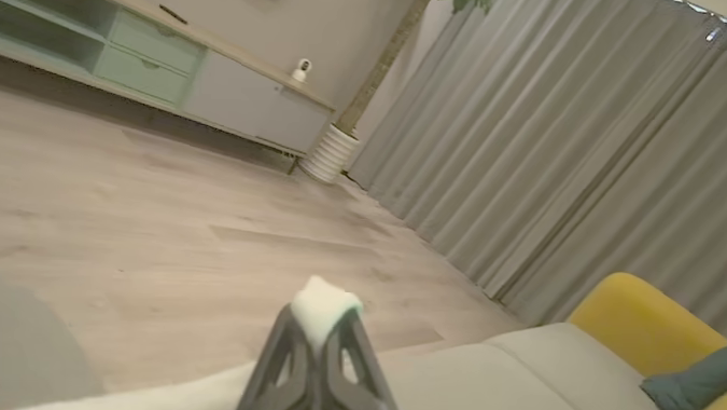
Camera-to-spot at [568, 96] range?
about 3.71m
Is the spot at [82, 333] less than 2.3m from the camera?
yes
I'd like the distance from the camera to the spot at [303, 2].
about 3.12m
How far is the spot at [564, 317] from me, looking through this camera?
about 3.48m
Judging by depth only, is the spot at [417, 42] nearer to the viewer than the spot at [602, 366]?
no
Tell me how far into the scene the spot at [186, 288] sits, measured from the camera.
about 1.50m
